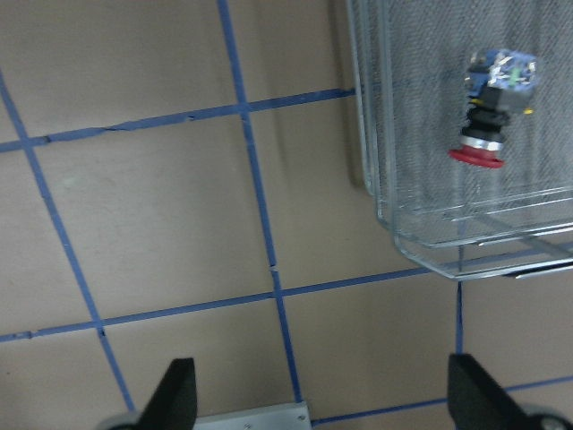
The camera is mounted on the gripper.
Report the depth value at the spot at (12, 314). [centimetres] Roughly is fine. 53 centimetres
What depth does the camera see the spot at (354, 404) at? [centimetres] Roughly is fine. 63 centimetres
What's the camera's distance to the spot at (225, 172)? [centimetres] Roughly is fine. 47 centimetres
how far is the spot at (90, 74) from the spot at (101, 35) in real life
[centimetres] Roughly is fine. 4 centimetres
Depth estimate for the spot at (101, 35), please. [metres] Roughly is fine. 0.41 metres
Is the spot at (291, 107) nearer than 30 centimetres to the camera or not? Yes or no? no
